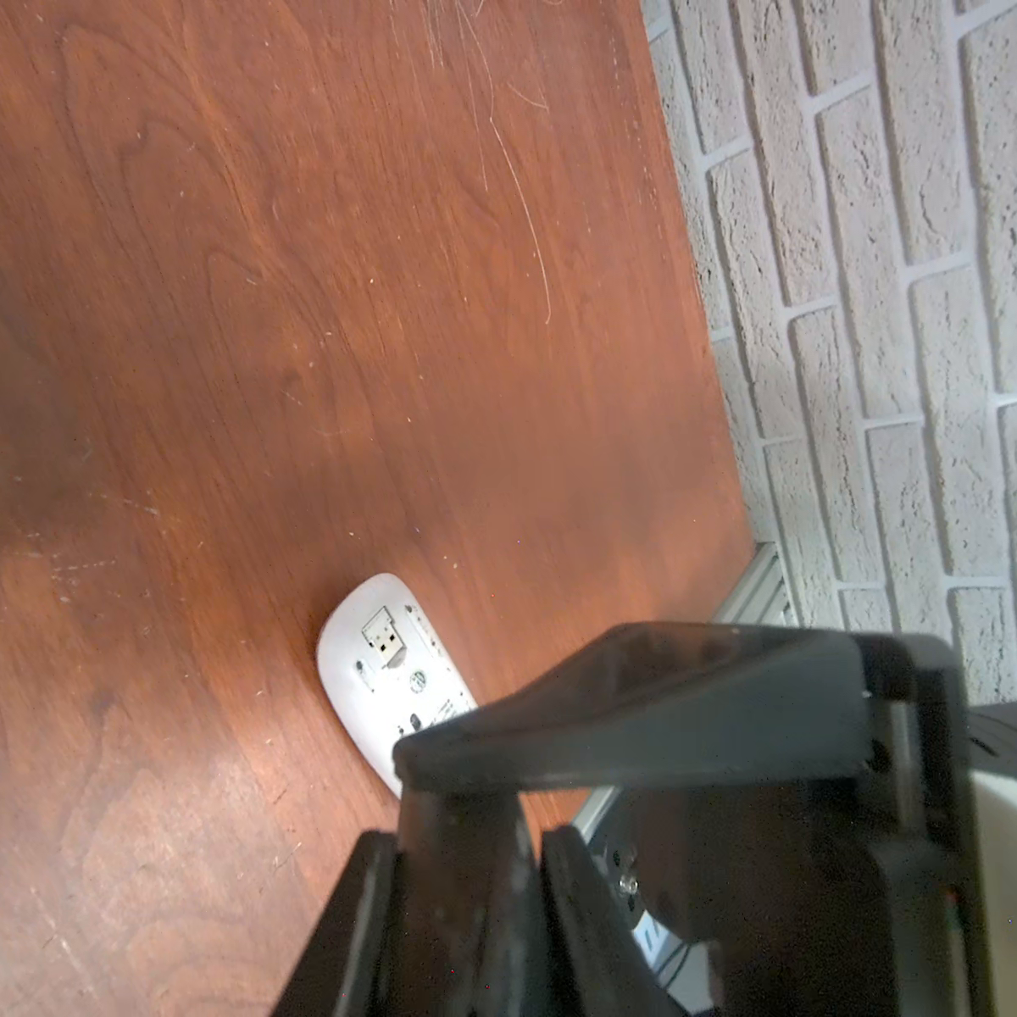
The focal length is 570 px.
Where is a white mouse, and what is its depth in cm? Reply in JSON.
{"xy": [391, 680], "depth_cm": 24.1}
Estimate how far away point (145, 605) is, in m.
0.201
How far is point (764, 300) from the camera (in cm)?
54.9
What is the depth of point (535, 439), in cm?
36.0
